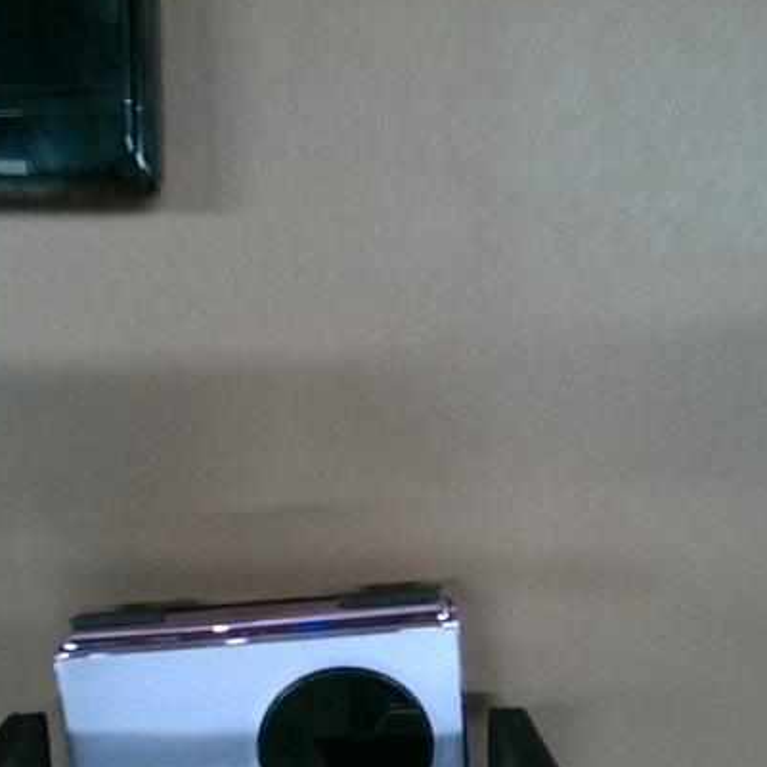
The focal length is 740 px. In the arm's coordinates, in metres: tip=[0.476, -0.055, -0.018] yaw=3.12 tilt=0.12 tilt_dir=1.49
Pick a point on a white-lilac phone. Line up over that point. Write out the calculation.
White-lilac phone: at (180, 741)
Where the gripper would land: (273, 724)
Error right in the image ≈ -0.014 m
Error up in the image ≈ 0.014 m (as if seen from straight overhead; perspective puts the point's pixel below the landing spot)
Image right, in the arm's axes = (cos(yaw), sin(yaw)) = (cos(3.12), sin(3.12)) = (-1.000, 0.022)
Image up, in the arm's axes = (-sin(yaw), cos(yaw)) = (-0.022, -1.000)
Move = error right × image right + error up × image up = -0.014 × (-1.000, 0.022) + 0.014 × (-0.022, -1.000) = (0.014, -0.014) m
Target = tip + move = (0.476, -0.055) + (0.014, -0.014) = (0.490, -0.069) m
Length of the move = √(0.014² + (-0.014)²) = 0.01980 m
Lined up to begin with (within 0.02 m)? 0.01980 < 0.02, so yes
